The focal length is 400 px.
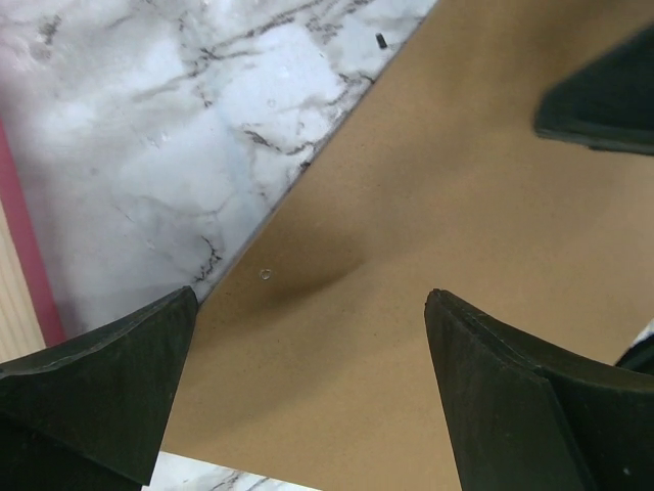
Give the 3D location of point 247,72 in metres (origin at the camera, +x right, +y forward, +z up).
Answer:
(-0.027, 0.131, 0.059)

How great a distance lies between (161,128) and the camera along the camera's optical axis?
0.127 m

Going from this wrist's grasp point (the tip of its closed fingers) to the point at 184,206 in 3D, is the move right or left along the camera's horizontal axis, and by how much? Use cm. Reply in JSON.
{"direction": "left", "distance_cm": 4.4}

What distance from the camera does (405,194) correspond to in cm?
17.4

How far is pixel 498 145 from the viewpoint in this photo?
184 millimetres

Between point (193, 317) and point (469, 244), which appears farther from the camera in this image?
point (469, 244)

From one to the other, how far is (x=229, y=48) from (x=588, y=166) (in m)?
0.191

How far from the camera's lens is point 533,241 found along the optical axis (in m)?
0.215

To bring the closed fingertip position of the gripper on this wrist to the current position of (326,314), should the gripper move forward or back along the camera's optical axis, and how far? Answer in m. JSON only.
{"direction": "forward", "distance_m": 0.032}

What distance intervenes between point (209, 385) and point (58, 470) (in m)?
0.100

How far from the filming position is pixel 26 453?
0.214 feet

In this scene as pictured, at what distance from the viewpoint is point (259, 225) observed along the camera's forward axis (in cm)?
15.3

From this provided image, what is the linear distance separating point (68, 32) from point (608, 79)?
15.8cm

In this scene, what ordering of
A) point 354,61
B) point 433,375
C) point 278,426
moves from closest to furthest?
point 354,61
point 278,426
point 433,375

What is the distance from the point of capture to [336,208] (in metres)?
0.163

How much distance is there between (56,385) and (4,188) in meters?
0.072

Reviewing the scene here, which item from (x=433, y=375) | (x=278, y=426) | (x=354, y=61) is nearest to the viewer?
(x=354, y=61)

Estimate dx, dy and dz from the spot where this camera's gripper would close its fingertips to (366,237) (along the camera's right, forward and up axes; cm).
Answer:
(2.2, 2.5, 2.4)

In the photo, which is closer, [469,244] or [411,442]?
[469,244]

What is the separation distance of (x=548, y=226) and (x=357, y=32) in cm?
14.7

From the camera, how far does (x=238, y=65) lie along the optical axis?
12.9cm

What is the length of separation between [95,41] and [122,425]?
0.104 meters

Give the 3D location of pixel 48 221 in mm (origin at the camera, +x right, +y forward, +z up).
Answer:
(-88, 124, 9)

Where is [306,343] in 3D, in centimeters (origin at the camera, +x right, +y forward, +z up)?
(-1.1, 18.3, -4.2)

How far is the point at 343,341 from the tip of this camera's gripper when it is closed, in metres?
0.050

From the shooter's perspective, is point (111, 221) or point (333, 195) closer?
point (111, 221)

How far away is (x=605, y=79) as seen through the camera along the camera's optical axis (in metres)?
0.122
